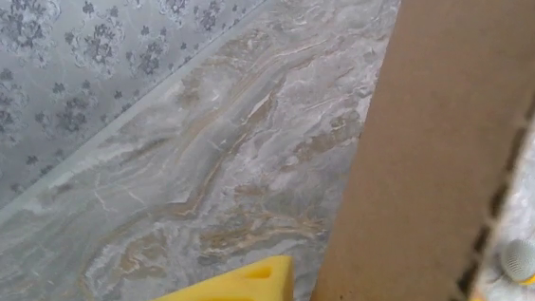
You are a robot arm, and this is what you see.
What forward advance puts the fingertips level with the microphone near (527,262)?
9 in along the approach axis.
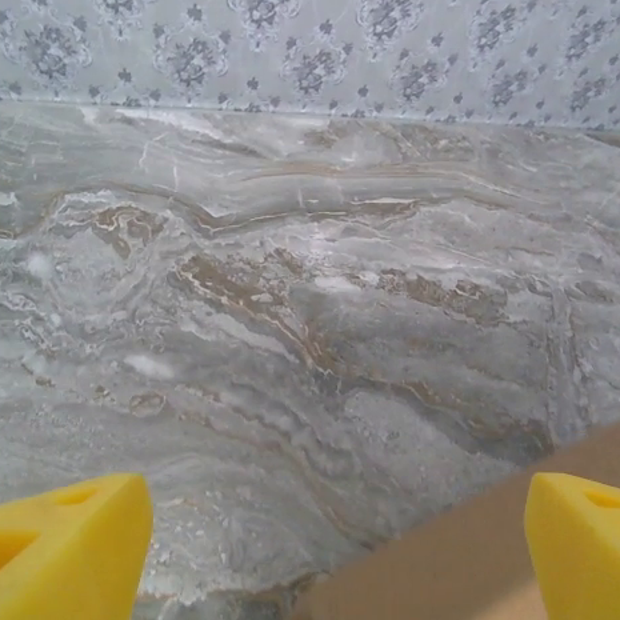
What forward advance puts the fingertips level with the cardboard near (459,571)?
2 in along the approach axis.
